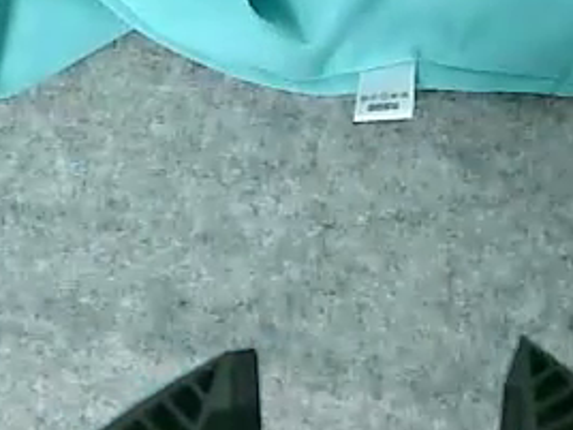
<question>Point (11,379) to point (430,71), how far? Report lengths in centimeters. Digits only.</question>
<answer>13</answer>
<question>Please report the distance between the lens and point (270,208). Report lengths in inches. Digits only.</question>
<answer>9</answer>
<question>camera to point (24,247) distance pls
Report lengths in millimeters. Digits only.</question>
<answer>245</answer>
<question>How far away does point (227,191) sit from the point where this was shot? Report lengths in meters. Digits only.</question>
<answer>0.24</answer>
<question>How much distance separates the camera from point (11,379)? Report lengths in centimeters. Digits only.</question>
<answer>25</answer>
